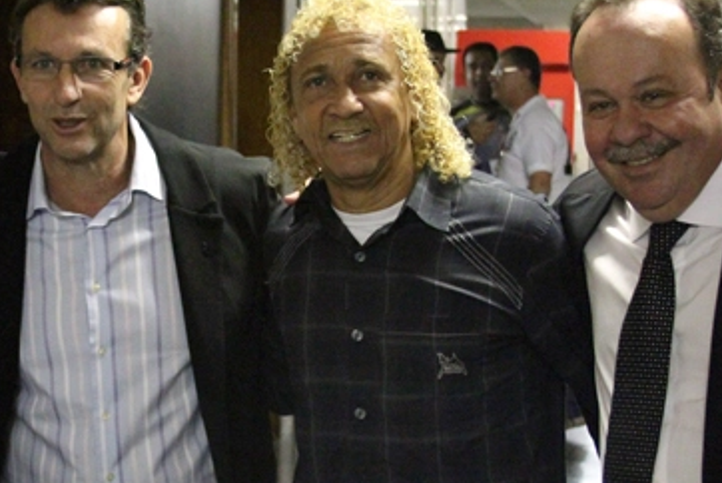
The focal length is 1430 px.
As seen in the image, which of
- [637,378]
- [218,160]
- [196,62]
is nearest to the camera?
[637,378]

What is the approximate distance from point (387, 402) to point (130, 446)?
448mm

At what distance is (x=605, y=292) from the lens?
2.20m

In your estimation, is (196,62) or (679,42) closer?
(679,42)

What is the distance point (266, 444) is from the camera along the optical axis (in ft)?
8.10

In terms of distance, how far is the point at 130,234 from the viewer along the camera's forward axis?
2391 millimetres

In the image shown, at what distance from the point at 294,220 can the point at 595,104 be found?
0.53 m

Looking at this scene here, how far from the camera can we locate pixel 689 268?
2.10 metres

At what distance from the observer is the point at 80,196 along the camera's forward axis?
2391 millimetres

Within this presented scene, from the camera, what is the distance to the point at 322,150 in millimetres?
2232

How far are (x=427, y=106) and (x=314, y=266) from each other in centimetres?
32

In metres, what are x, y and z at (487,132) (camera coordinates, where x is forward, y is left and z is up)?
(7.90, -0.69, 0.59)

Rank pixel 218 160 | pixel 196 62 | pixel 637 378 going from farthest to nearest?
pixel 196 62 > pixel 218 160 > pixel 637 378

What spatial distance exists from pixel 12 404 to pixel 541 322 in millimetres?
871

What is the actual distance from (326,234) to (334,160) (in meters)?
0.13

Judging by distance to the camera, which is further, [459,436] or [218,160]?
[218,160]

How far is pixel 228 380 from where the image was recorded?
236 cm

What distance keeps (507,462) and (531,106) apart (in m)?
5.44

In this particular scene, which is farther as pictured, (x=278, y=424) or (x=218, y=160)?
(x=278, y=424)

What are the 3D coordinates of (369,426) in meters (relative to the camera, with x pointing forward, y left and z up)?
(2.15, -0.01, -0.28)

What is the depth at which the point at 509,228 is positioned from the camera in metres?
2.24

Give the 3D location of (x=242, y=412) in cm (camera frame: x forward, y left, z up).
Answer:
(239, 20, -29)

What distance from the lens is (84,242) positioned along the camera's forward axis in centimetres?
237
